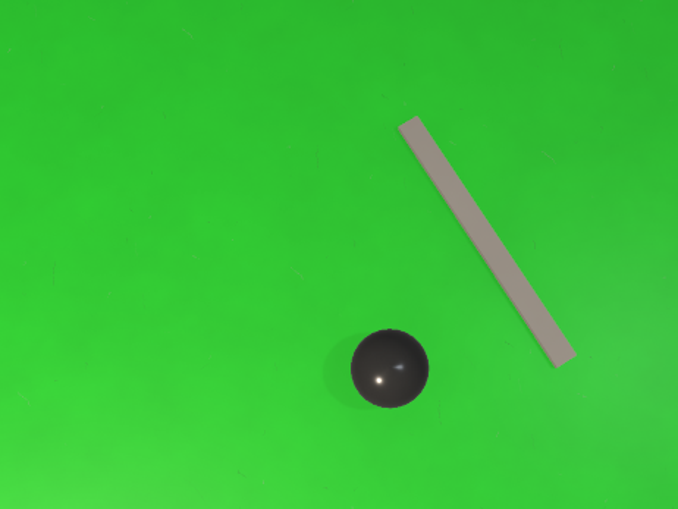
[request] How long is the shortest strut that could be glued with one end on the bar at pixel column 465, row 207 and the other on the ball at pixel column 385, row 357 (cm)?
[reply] 8.2
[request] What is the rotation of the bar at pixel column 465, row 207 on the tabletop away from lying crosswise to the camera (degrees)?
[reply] 59
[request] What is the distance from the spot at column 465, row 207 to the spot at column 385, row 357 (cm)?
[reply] 14.4
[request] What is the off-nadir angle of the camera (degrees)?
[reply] 11
